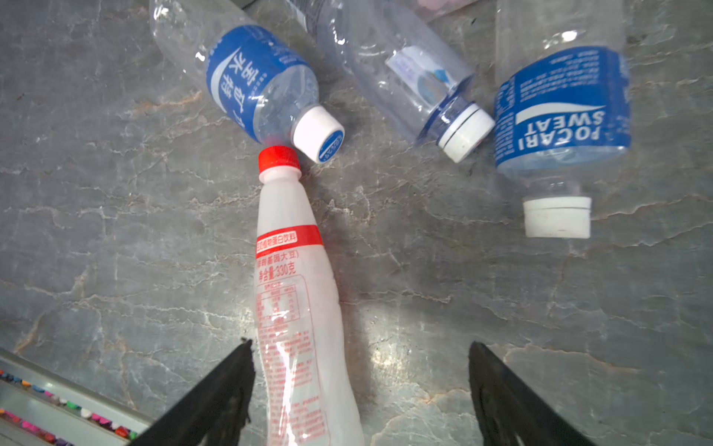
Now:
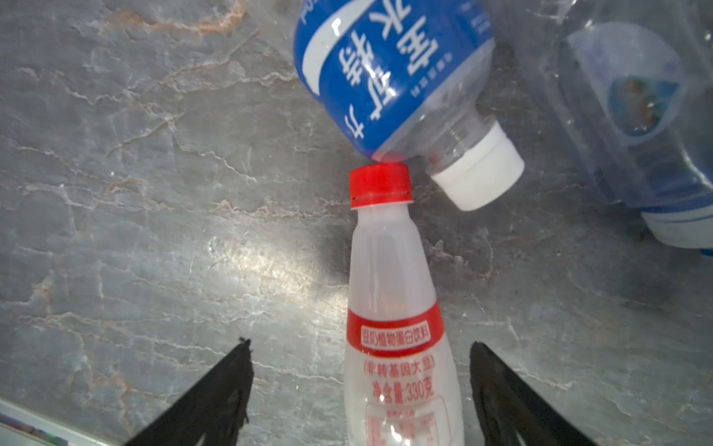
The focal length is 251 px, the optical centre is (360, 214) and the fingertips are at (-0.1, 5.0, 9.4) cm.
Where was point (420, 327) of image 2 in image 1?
[289, 234]
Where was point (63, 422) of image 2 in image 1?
[80, 387]
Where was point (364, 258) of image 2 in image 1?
[262, 203]
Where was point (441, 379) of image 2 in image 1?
[302, 265]
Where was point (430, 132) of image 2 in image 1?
[286, 118]
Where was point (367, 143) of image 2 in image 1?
[247, 129]
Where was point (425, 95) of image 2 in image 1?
[257, 94]
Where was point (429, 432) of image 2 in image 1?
[290, 296]
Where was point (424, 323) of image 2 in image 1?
[293, 232]
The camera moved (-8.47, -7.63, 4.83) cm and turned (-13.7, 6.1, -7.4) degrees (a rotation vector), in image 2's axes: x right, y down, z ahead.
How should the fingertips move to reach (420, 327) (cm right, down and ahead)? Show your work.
In image 1: (289, 234)
Lens distortion: small
Without the rotation = (289, 234) rotated by (13.7, -6.1, 7.4) degrees = (260, 162)
Shift in y = 162 - 327 = -165 px
Pixels from centre = 162 - 214 = -52 px
Depth = (focal length * move down - pixels from centre * move ahead) / shift = (251 * (-7.63) - (-52) * 4.83) / (-165) = (-1915.13 - (-251.16)) / (-165) = -1663.97 / (-165) = 10.1 cm
Right of the camera ~ 2.4 cm
Down from the camera ~ 4.3 cm
Offset = (right, down, depth) - fingertips = (2.4, 4.3, 10.1) - (-0.1, 5.0, 9.4) = (2.5, -0.7, 0.7) cm
Between the fingers? maybe
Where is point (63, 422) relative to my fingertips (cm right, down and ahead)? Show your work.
In image 1: (80, 387)
Lens distortion: small
Without the rotation = (80, 387) rotated by (13.7, -6.1, 7.4) degrees = (34, 288)
Shift in y = 288 - 422 = -134 px
Pixels from centre = 288 - 214 = 74 px
Depth = (focal length * move down - pixels from centre * move ahead) / shift = (251 * (-7.63) - 74 * 4.83) / (-134) = (-1915.13 - 357.42) / (-134) = -2272.55 / (-134) = 17.0 cm
Right of the camera ~ -20.2 cm
Down from the camera ~ 13.2 cm
Offset = (right, down, depth) - fingertips = (-20.2, 13.2, 17.0) - (-0.1, 5.0, 9.4) = (-20.1, 8.2, 7.6) cm
Between the fingers? no
